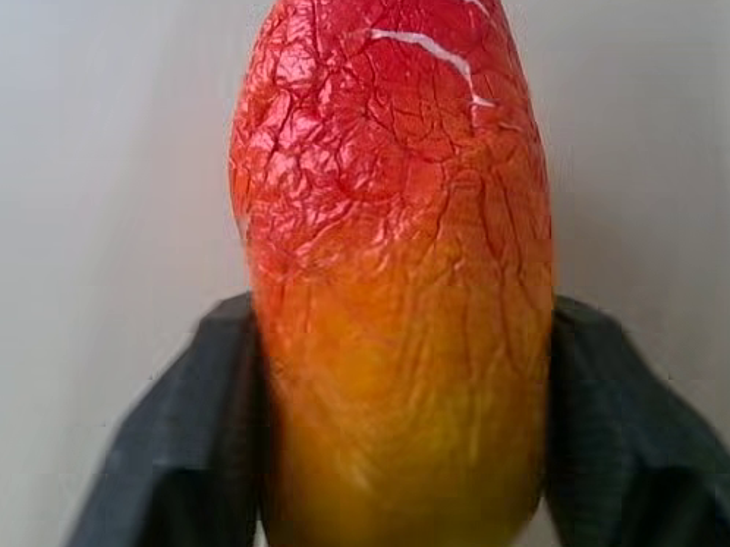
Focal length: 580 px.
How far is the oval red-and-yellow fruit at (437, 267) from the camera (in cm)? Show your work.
Actual size ≈ 3.9 cm
Endpoints: (252, 286), (551, 257)
Apparent size = √((551 − 252)² + (286 − 257)²) = 300 px
Depth = focal length × actual size / apparent size = 580 × 3.9 / 300 = 7.5 cm
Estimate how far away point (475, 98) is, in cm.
7.6
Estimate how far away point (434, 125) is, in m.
0.074
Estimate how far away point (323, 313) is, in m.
0.069
